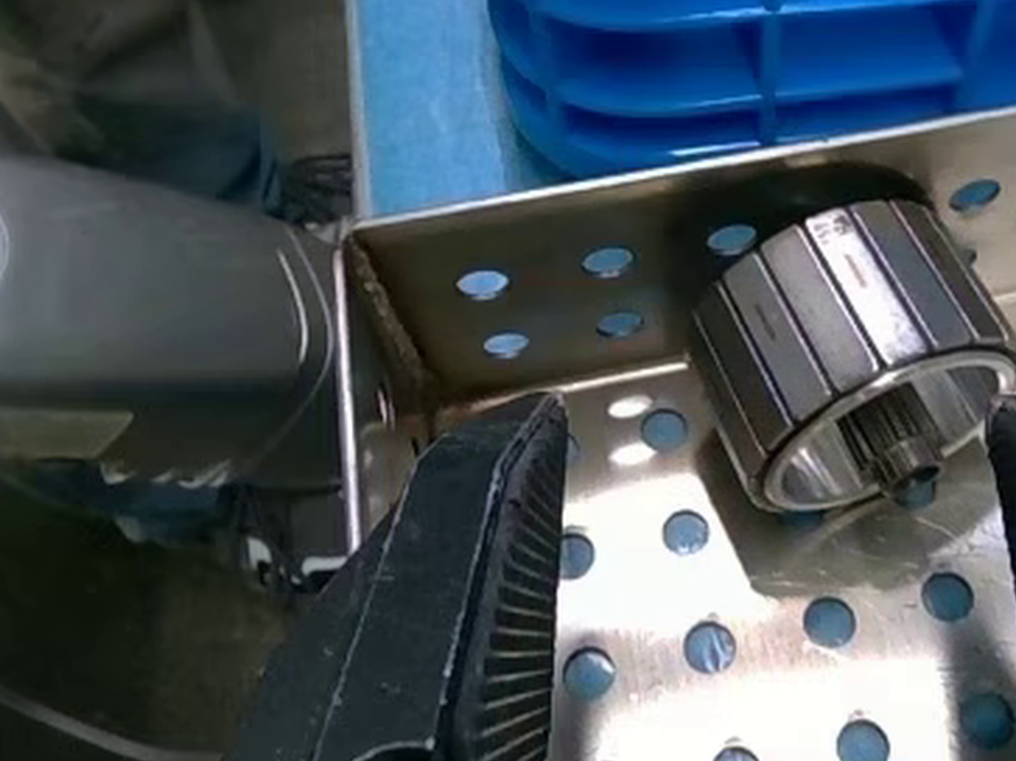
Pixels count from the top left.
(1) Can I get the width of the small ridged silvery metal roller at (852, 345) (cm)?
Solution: 3.2 cm wide.
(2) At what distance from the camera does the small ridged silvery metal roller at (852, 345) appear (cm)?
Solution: Looks like 11.3 cm.
